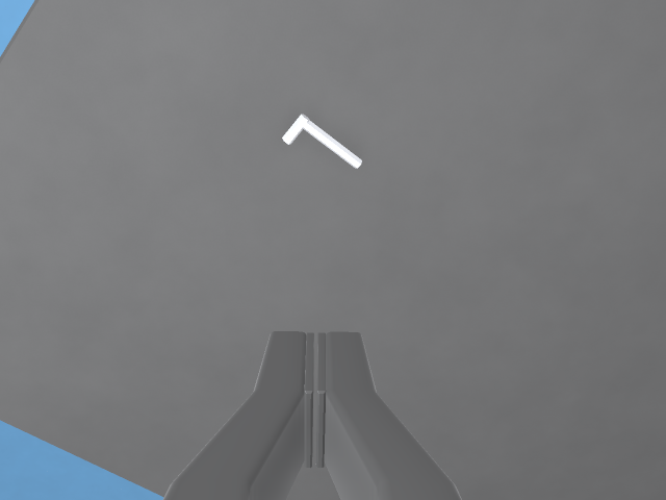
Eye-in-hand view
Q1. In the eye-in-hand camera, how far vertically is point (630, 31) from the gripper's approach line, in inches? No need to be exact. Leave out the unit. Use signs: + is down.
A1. -1

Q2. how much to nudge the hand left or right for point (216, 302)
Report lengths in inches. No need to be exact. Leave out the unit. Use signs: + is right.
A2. -3

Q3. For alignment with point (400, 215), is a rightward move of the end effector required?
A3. Yep

